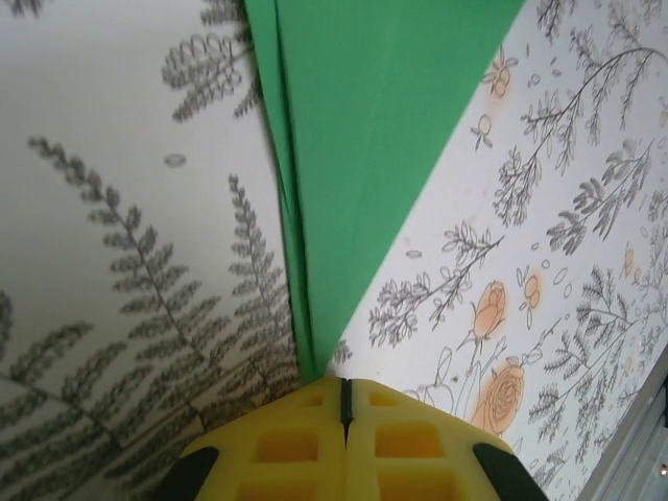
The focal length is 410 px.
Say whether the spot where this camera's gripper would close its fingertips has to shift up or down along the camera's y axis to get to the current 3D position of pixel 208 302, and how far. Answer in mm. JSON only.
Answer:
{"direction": "up", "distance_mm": 25}

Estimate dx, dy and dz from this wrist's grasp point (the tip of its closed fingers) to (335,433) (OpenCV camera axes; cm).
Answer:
(-0.2, -0.4, -2.7)

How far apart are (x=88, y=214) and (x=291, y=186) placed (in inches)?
1.37

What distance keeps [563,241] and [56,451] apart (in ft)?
0.543

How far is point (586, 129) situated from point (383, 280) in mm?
115

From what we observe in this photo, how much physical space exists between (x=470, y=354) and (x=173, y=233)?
99 millimetres

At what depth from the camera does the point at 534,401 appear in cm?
16.3

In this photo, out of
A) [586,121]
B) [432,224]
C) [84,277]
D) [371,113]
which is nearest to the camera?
[84,277]

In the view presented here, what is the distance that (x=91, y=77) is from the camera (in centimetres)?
5.7

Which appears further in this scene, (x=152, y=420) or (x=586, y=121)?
(x=586, y=121)

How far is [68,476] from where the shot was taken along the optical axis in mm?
63

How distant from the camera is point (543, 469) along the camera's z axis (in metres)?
0.179

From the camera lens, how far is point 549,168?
0.142 metres

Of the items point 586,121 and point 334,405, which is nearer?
point 334,405

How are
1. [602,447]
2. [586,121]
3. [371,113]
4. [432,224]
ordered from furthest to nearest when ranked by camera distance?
[602,447] > [586,121] > [432,224] > [371,113]

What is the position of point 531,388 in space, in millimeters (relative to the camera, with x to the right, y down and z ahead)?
(77, 54, 159)

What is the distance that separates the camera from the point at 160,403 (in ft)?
0.230

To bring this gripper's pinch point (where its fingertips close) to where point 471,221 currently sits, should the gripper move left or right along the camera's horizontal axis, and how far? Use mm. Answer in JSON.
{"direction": "right", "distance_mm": 37}

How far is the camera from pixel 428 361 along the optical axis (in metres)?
0.115

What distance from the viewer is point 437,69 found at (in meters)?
0.095

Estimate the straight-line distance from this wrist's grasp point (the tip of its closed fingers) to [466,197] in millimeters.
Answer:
64

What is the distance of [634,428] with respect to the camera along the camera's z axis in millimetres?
263

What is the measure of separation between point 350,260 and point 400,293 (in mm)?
22

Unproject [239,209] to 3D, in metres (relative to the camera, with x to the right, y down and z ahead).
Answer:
(-0.018, -0.008, 0.074)

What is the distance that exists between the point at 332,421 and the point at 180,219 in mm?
43

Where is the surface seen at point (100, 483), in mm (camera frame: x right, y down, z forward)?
(-39, 38, 66)

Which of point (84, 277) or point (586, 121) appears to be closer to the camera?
point (84, 277)
